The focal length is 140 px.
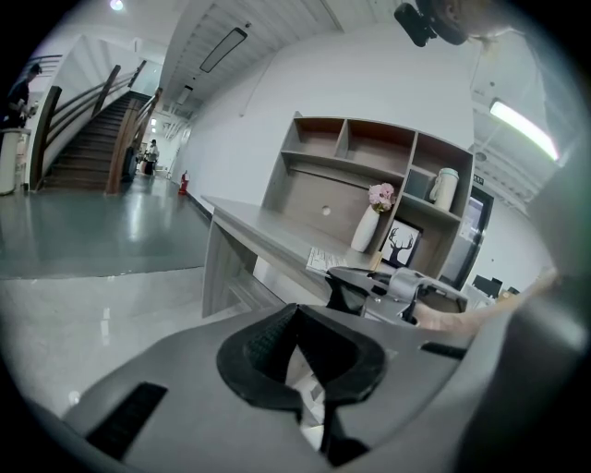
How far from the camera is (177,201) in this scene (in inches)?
69.44

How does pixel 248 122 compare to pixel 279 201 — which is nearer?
pixel 279 201

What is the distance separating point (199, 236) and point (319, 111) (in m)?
1.374

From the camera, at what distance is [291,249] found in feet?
0.943

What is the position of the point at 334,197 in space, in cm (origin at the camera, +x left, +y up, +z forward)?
(-21.0, 20.1, 68.5)

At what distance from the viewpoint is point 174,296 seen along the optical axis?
25.28 inches

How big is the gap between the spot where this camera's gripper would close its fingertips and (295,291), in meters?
0.793

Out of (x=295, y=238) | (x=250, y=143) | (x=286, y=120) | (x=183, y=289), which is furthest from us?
(x=250, y=143)

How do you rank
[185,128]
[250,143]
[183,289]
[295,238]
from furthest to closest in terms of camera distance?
1. [185,128]
2. [250,143]
3. [183,289]
4. [295,238]

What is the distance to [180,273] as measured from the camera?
0.637 metres

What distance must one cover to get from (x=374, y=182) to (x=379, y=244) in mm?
300

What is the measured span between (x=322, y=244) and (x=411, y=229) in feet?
1.362

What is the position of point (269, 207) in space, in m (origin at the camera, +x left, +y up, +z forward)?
(0.147, 0.171, 0.806)

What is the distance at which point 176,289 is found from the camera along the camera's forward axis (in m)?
0.643

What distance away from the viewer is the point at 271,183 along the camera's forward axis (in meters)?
0.739

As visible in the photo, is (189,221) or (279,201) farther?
(189,221)

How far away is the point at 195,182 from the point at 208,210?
0.846m

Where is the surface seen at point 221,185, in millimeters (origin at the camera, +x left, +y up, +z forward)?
(818, 575, 1410)

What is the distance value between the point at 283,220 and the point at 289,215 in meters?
0.213

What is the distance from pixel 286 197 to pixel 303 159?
24.5cm

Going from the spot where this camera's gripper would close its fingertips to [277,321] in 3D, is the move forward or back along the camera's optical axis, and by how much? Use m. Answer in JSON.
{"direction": "back", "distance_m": 0.033}

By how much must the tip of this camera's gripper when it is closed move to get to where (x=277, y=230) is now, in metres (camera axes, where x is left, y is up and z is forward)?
(0.055, 0.070, 0.288)

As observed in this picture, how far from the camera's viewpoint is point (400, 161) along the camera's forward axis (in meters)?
0.506

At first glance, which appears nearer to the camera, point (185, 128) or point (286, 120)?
point (286, 120)

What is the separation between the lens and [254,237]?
40.1 cm

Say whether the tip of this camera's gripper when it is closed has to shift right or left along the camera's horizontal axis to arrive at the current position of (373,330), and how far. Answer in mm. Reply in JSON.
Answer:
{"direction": "right", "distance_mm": 34}

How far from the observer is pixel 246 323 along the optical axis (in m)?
0.069
